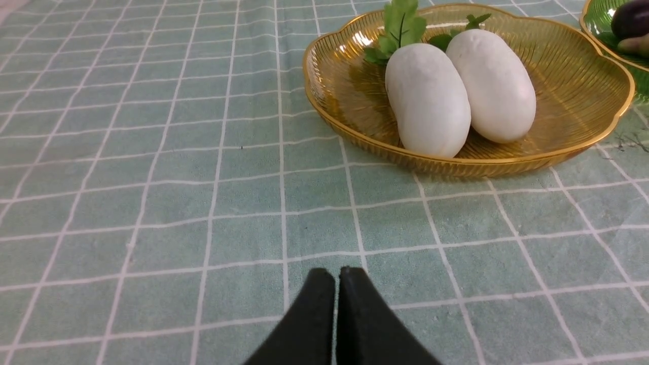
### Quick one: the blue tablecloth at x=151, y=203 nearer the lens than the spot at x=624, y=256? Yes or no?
no

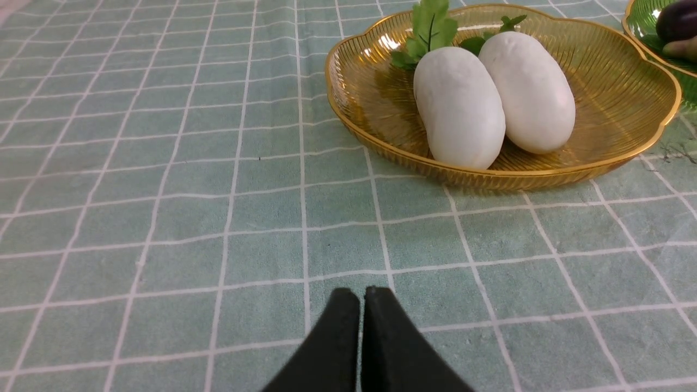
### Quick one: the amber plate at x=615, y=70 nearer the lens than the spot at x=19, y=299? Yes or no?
no

